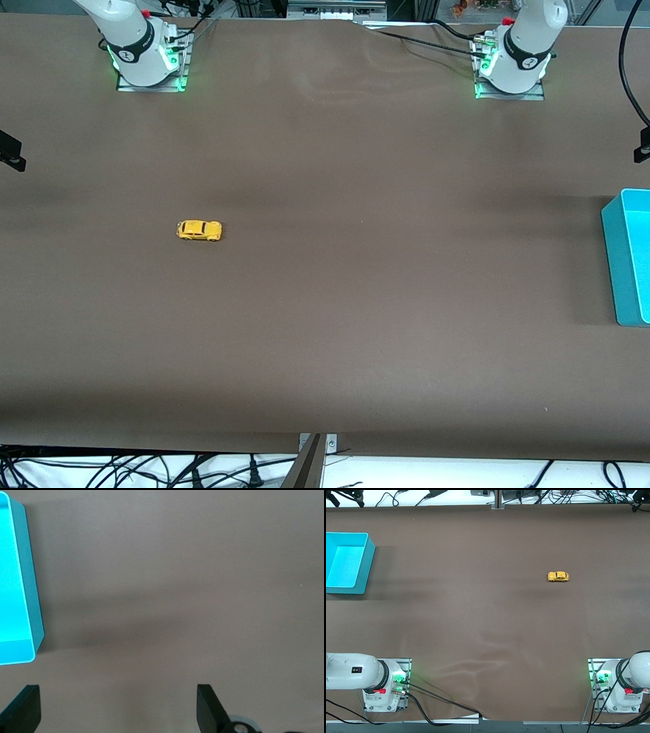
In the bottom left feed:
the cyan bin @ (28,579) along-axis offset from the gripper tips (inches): 14.7
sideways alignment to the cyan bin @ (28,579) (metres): left 0.207
